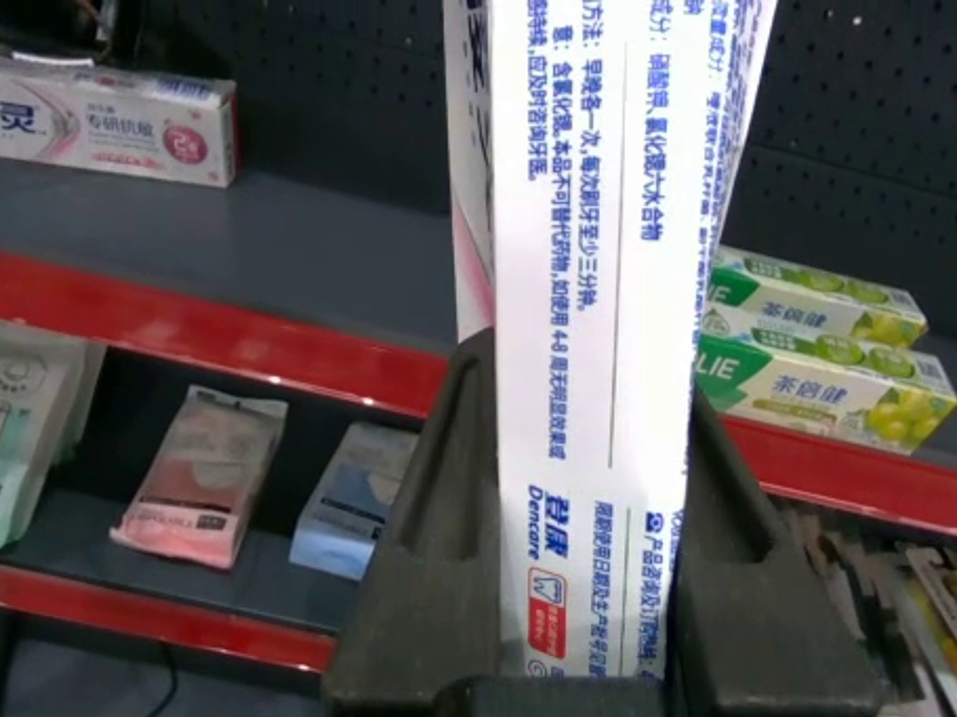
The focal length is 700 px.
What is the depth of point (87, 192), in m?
0.45
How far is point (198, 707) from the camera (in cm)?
101.2
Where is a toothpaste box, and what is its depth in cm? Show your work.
Pixel: (78, 116)
Edges: (48, 163), (62, 65)
Size in pixels = √((62 − 48)² + (163 − 65)²) = 99 px
Real size ≈ 6.5 cm
Depth = focal length × real size ÷ size in pixels = 700 × 6.5 ÷ 99 = 46.0 cm
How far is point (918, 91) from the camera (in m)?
0.57
